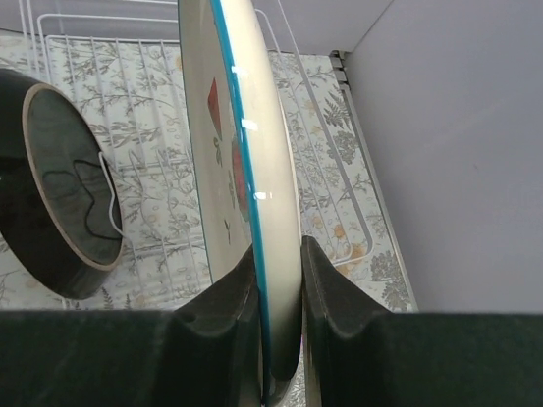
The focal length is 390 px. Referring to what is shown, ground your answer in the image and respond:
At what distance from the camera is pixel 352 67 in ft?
2.282

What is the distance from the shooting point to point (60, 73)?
1.576ft

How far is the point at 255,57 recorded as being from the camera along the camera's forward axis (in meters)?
0.101

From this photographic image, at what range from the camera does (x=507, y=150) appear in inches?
17.73

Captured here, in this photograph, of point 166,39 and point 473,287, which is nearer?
point 473,287

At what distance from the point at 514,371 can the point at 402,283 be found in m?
0.578

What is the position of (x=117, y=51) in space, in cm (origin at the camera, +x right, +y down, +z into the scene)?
(-20.6, -20.4, 52.0)

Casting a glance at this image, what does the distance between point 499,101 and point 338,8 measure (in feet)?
0.939

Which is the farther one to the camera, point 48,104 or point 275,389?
point 48,104

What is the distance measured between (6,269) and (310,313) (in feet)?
1.368

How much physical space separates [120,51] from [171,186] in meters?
0.203

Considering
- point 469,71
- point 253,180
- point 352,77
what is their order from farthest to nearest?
1. point 352,77
2. point 469,71
3. point 253,180

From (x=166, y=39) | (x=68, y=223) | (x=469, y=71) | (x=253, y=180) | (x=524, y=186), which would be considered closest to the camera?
(x=253, y=180)

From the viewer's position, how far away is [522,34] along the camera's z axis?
0.421 meters

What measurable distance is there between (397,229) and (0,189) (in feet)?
1.749

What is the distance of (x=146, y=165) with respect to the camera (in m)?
0.483

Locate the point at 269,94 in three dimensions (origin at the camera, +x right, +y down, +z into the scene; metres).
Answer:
(0.000, -0.028, 0.100)

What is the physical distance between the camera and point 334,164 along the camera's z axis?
59.7 cm

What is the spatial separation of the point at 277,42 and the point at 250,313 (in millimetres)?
609

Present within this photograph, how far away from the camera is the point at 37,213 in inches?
10.28

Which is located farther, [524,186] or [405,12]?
[405,12]

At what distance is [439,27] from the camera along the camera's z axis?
522 millimetres

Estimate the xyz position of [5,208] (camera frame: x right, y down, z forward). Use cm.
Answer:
(-16.9, 0.3, 25.1)
